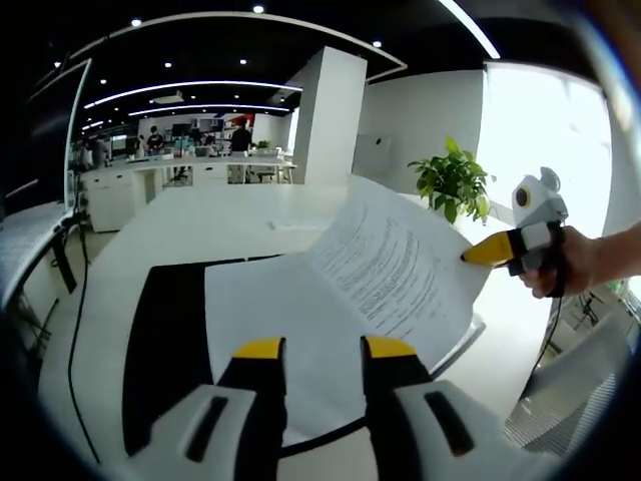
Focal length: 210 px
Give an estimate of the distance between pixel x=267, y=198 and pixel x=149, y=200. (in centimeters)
Around 270 centimeters, point to point.

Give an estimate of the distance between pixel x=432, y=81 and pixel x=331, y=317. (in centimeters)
Around 351 centimeters, point to point.

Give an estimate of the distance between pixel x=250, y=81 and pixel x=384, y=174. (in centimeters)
Around 383 centimeters, point to point.

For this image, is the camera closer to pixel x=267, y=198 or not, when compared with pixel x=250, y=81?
yes

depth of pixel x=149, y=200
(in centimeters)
Pixel x=149, y=200 sits about 221 centimeters away.

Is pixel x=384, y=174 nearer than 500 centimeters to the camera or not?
yes

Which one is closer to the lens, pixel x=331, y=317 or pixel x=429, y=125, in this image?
Pixel x=331, y=317 sits closer.

